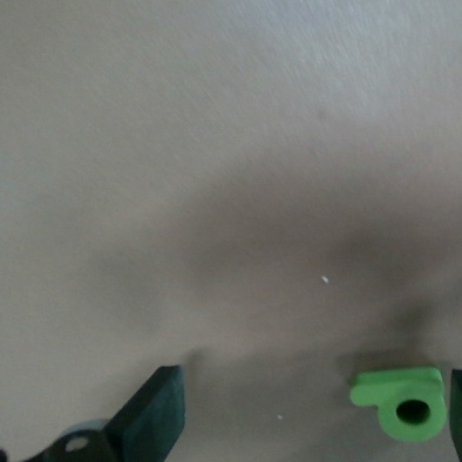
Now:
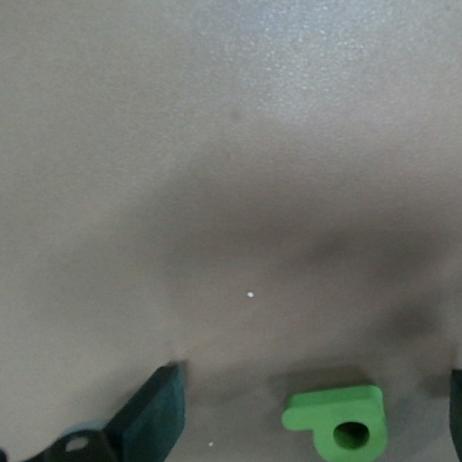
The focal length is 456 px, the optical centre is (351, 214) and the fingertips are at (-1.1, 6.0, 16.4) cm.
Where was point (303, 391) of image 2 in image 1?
[368, 369]
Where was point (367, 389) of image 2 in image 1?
[427, 370]
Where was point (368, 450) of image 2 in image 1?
[429, 427]
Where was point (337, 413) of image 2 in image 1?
[399, 391]
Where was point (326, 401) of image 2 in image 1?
[389, 380]
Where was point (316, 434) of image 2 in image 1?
[380, 410]
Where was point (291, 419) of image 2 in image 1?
[358, 395]
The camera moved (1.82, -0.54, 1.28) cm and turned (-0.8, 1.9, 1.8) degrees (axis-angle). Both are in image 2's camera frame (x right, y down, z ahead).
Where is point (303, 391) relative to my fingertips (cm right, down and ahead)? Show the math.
Same point in image 1: (368, 369)
Lens distortion: small
Without the rotation = (368, 369) rotated by (0.8, -1.9, -1.8) degrees = (358, 361)
Parallax in x = 358 − 303 = 55 px
Pixels from centre = 358 − 351 = 7 px
Depth = (focal length × move right − pixels from centre × move ahead) ÷ parallax = (456 × 1.82 − 7 × 1.28) ÷ 55 = (829.92 − 8.96) ÷ 55 = 820.96 ÷ 55 = 14.9 cm
Right of the camera = (x − centre x) × depth ÷ focal length = (303 − 351) × 14.9 ÷ 456 = -1.6 cm
Down from the camera = (y − centre y) × depth ÷ focal length = (391 − 214) × 14.9 ÷ 456 = 5.8 cm
Offset = (right, down, depth) − fingertips = (-1.6, 5.8, 14.9) − (-1.1, 6.0, 16.4) = (-0.5, -0.2, -1.5) cm
Between the fingers? yes
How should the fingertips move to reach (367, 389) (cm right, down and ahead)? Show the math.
Same point in image 1: (427, 370)
Lens distortion: small
Without the rotation = (427, 370) rotated by (0.8, -1.9, -1.8) degrees = (416, 360)
Parallax in x = 416 − 367 = 49 px
Pixels from centre = 416 − 351 = 65 px
Depth = (focal length × move right − pixels from centre × move ahead) ÷ parallax = (456 × 1.82 − 65 × 1.28) ÷ 49 = (829.92 − 83.2) ÷ 49 = 746.72 ÷ 49 = 15.2 cm
Right of the camera = (x − centre x) × depth ÷ focal length = (367 − 351) × 15.2 ÷ 456 = 0.5 cm
Down from the camera = (y − centre y) × depth ÷ focal length = (389 − 214) × 15.2 ÷ 456 = 5.8 cm
Offset = (right, down, depth) − fingertips = (0.5, 5.8, 15.2) − (-1.1, 6.0, 16.4) = (1.6, -0.2, -1.2) cm
Between the fingers? yes
